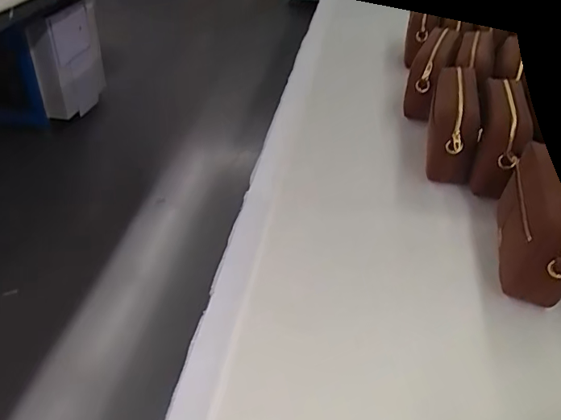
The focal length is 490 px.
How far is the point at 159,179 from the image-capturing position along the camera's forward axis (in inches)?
86.94

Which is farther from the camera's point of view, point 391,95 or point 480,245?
point 391,95

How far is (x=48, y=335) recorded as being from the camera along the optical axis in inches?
64.82

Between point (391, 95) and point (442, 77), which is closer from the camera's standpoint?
point (442, 77)

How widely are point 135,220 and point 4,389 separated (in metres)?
1.000

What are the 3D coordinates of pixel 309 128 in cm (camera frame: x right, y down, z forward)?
(4.6, -13.1, 79.4)

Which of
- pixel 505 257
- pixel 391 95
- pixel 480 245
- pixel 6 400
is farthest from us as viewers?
pixel 6 400

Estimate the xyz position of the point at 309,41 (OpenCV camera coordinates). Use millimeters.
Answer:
(75, -428, 1254)

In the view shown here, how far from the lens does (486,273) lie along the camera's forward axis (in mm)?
623

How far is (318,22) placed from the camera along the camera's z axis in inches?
52.52

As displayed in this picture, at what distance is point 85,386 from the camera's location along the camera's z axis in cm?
210.6

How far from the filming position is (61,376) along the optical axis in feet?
6.930

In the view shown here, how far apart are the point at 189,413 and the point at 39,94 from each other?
1.816 m

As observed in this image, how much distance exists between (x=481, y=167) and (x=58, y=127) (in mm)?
1821

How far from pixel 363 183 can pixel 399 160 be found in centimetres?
10.2

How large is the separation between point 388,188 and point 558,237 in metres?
0.256

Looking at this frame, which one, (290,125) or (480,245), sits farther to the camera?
(290,125)

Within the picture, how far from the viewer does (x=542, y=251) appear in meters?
0.520

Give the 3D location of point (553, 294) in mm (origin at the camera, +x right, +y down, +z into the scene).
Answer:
(299, 92, 542)

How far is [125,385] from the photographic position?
85.39 inches

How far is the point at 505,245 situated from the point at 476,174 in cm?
14.7

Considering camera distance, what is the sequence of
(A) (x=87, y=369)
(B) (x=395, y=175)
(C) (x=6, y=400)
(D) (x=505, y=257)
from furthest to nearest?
(A) (x=87, y=369) → (C) (x=6, y=400) → (B) (x=395, y=175) → (D) (x=505, y=257)

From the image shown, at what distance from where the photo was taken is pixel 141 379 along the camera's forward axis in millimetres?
2232
